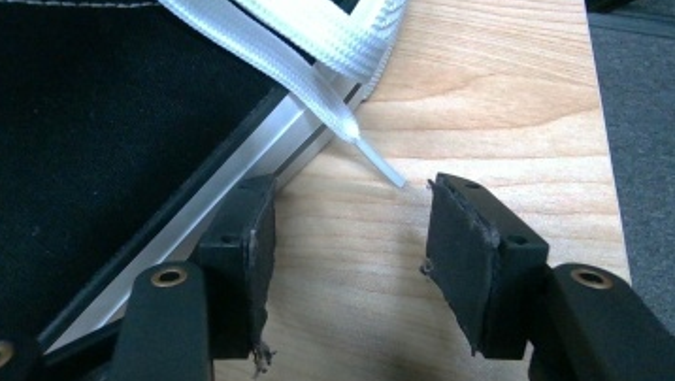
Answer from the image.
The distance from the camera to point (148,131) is 3.1 inches.
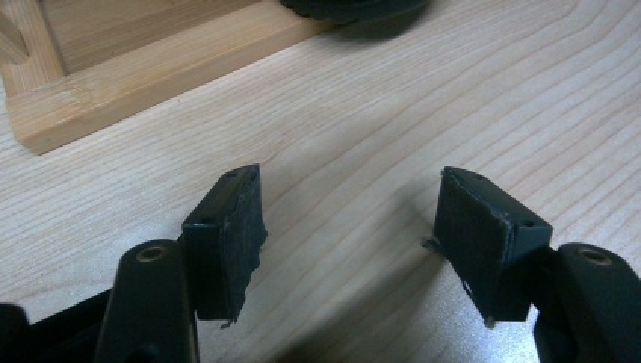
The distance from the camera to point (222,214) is 2.6 inches.
